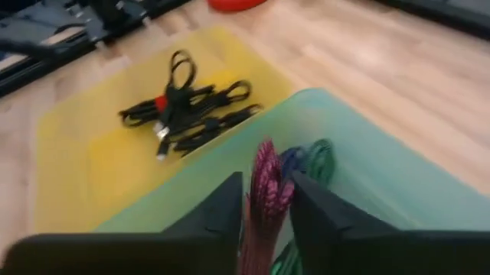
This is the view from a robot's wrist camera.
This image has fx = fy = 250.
### Lateral offset, tool tip to the yellow tray at (101, 170)?
A: left 189 mm
B: right 189 mm
A

### How much more forward travel do the fingers need to be level with the yellow tray at (101, 170)?
A: 318 mm
B: 181 mm
C: 103 mm
D: 558 mm
B

